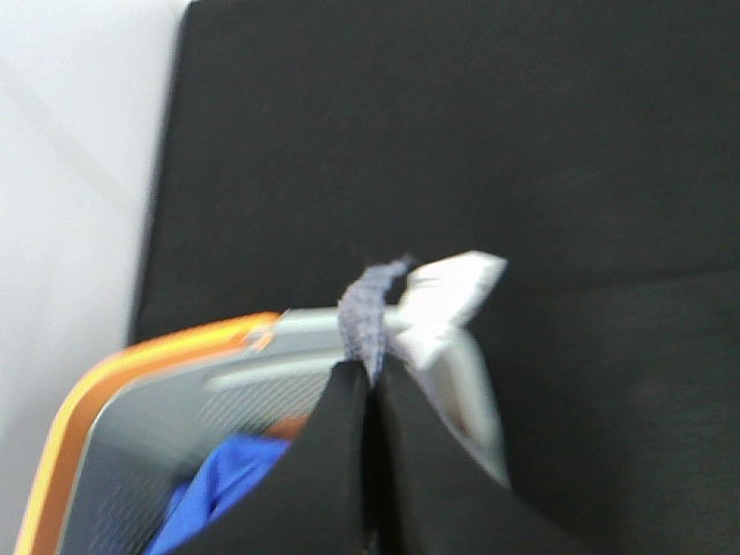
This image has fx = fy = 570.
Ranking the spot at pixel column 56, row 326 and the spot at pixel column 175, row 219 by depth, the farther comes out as the spot at pixel column 175, row 219.
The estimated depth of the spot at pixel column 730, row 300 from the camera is 50 centimeters.
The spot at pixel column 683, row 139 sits 58 centimeters from the camera.
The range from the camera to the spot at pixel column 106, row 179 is 64 centimeters.
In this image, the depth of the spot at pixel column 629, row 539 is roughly 43 centimeters.
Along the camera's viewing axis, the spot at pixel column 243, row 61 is 78 centimeters out.
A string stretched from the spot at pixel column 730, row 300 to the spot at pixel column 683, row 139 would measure 18 centimeters.
